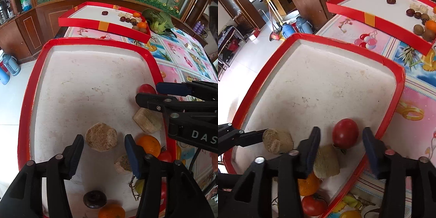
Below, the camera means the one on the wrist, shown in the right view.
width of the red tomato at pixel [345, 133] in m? 0.031
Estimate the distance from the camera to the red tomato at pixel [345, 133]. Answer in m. 0.118
